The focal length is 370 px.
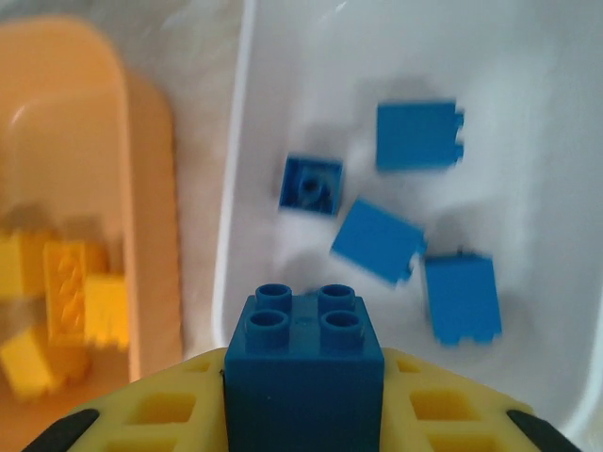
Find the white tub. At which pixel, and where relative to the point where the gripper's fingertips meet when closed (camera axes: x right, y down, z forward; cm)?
(236,188), offset (-3.1, -5.5, 8.1)

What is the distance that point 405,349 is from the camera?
21.8 cm

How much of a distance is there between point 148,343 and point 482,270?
0.575 feet

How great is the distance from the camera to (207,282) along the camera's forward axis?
24.8cm

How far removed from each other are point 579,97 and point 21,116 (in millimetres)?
351

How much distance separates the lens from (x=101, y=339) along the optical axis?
0.23m

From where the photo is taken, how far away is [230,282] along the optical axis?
0.18 metres

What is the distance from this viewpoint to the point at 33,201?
274 mm

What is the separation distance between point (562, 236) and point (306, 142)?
14.4 centimetres

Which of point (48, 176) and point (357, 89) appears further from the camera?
point (48, 176)

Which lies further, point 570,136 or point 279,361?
point 570,136

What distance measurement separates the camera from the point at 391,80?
21.8 centimetres

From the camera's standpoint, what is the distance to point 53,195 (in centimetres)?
27.0

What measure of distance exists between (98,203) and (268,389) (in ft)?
0.80

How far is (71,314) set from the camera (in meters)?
0.24

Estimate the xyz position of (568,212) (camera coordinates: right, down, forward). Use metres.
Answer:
(0.122, -0.008, 0.167)

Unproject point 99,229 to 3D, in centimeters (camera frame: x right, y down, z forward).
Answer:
(-14.4, -0.1, 26.2)

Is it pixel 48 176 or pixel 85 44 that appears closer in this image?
pixel 85 44
